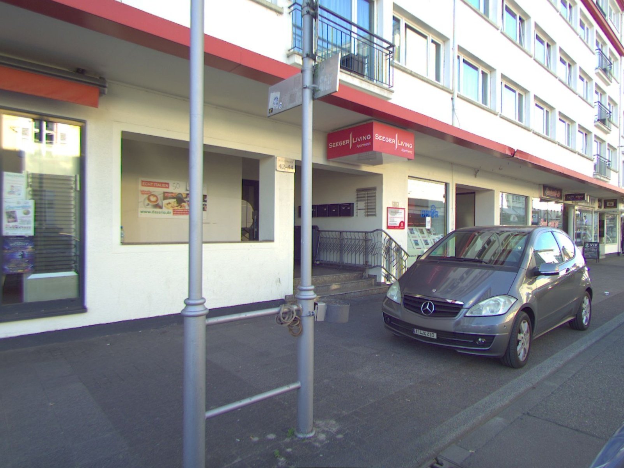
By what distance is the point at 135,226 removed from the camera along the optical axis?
24.3 ft

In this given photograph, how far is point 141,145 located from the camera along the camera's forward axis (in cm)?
747

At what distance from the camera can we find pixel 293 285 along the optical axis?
287 inches

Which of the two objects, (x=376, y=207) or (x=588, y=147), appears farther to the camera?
(x=588, y=147)

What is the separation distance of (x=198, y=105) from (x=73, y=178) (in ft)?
12.7

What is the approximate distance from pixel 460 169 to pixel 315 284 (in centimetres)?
618

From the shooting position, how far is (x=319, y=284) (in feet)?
26.1

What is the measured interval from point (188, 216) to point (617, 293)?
10089 mm

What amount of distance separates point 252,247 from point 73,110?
10.3 ft

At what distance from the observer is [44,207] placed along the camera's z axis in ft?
16.4

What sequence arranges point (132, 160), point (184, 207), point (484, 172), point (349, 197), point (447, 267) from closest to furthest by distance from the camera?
point (447, 267), point (132, 160), point (184, 207), point (349, 197), point (484, 172)

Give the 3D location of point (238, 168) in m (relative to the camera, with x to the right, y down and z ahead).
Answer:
(-1.66, -1.41, 8.78)

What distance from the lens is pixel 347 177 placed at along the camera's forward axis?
9849 millimetres

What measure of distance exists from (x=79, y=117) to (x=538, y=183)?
1565cm

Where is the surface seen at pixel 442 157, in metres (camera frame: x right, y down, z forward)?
(3.64, -2.03, 10.59)

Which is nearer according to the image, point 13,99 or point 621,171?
point 13,99

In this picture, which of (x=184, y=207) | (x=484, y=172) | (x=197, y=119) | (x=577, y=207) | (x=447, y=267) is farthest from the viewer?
(x=577, y=207)

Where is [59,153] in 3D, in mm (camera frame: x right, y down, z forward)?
(-3235, -998, 5086)

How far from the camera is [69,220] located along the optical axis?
5.19m

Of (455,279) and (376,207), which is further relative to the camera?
(376,207)

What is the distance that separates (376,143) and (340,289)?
308 centimetres

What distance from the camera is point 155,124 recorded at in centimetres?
563

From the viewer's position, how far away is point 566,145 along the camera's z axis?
17.3 m
